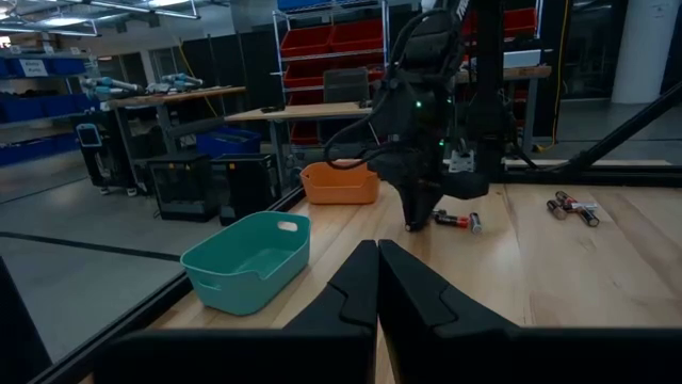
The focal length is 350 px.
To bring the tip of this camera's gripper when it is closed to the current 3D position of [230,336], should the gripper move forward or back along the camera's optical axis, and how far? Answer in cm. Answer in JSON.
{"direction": "back", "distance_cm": 7.5}

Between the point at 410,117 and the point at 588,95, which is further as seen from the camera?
the point at 588,95

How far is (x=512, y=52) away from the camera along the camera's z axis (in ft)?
7.959

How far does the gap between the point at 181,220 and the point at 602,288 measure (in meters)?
2.976

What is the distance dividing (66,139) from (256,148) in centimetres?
268.4

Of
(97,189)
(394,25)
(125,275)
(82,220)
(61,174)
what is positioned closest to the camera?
(125,275)

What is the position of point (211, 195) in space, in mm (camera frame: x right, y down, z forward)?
(-1092, 4, 2856)

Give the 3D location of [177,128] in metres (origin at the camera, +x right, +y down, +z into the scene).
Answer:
(-1.637, -0.658, 3.390)

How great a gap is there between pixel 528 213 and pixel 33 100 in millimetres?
5060

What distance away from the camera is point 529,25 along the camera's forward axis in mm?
3204

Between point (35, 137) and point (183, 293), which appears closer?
point (183, 293)

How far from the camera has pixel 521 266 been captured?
41.8 centimetres

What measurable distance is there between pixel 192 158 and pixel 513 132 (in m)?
2.600

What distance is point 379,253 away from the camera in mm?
93

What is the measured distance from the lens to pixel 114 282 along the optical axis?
2.021m

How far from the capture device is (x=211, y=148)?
338.6 cm

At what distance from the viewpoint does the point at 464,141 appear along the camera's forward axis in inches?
30.89

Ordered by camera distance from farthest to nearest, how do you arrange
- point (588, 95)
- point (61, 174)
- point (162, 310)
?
point (588, 95), point (61, 174), point (162, 310)

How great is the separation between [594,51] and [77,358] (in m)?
5.872

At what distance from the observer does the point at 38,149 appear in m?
4.049

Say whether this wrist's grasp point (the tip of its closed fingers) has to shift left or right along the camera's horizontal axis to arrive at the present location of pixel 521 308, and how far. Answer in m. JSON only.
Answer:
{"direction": "right", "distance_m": 0.171}

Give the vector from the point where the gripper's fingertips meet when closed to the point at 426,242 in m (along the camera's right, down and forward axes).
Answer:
(0.109, 0.048, 0.382)

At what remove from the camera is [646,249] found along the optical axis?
429 millimetres

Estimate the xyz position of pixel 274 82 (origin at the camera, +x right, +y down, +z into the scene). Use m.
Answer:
(-0.831, -1.354, 4.150)

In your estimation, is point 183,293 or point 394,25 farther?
point 394,25

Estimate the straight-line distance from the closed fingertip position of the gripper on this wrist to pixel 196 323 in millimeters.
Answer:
330

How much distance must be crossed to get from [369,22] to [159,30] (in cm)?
310.9
